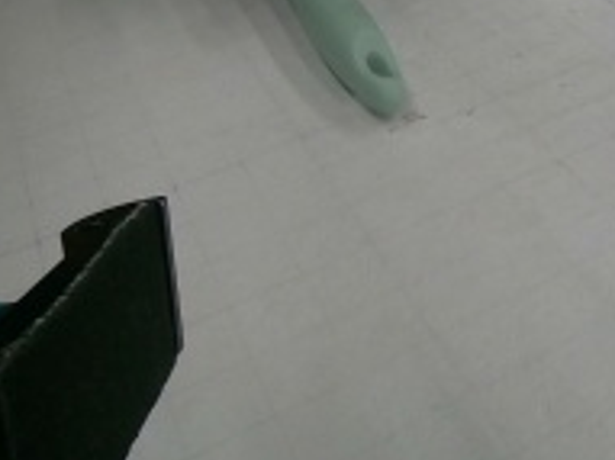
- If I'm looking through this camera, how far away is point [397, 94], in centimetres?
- 25.2 centimetres
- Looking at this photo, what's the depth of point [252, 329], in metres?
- 0.203 metres
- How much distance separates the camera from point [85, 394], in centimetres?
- 7.7 centimetres
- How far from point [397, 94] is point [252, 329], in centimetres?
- 10.3 centimetres
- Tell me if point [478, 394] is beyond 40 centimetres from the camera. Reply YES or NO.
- NO
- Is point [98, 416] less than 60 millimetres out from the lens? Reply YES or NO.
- NO
